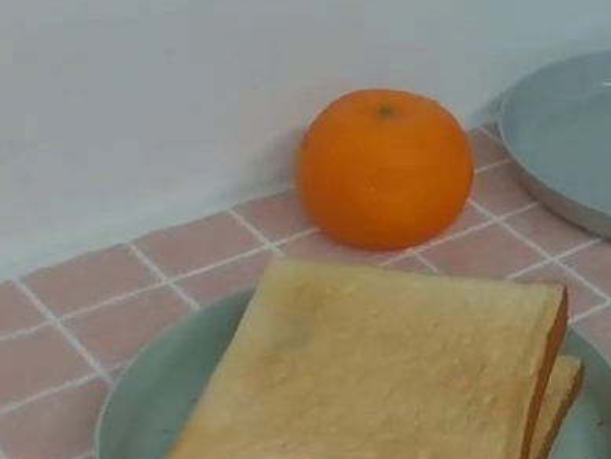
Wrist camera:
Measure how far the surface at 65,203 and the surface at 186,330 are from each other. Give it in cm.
About 10.6 centimeters
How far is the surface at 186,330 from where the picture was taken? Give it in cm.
About 57.1 centimeters
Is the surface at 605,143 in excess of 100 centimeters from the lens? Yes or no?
No
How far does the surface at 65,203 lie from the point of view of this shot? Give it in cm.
About 64.5 centimeters
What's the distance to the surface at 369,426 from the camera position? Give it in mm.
About 465 millimeters
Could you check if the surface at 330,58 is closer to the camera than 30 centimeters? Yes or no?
No
